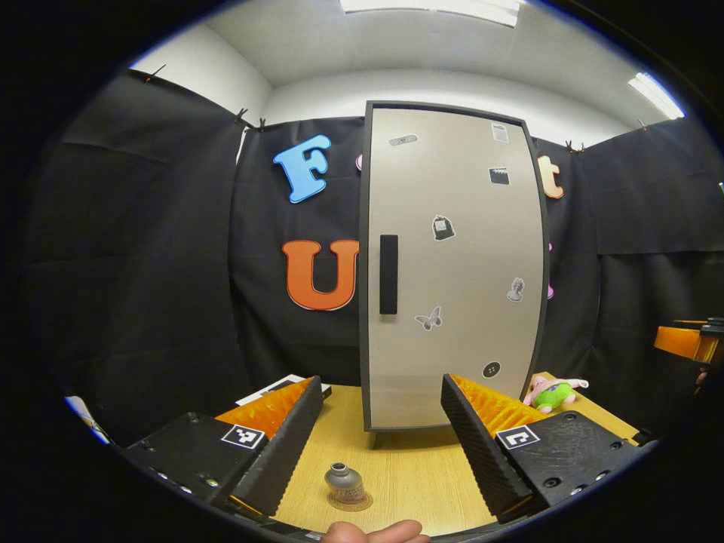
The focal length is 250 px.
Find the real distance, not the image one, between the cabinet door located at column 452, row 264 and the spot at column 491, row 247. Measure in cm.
8.7 centimetres
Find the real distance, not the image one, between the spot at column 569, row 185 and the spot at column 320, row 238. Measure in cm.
116.9 centimetres
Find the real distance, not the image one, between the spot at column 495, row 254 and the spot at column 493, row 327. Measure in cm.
16.1 centimetres
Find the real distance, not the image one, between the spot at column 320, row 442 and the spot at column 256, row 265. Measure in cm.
74.6 centimetres
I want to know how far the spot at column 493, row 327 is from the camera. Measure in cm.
40.2 centimetres from the camera.
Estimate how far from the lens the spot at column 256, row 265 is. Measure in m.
It's 0.904 metres away.
